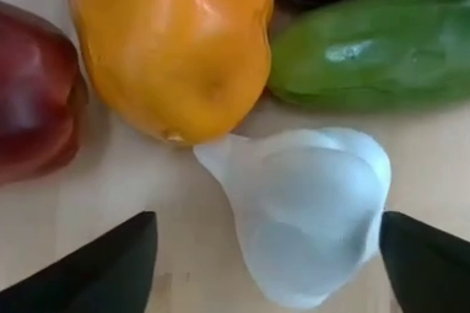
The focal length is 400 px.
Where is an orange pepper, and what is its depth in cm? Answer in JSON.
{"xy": [172, 38], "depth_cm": 10.4}
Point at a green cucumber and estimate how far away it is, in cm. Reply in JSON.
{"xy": [439, 37], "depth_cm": 13.8}
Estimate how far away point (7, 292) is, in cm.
6.4
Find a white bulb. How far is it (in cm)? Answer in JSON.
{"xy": [304, 212], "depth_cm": 10.8}
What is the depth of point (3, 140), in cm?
10.5
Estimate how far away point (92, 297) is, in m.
0.067
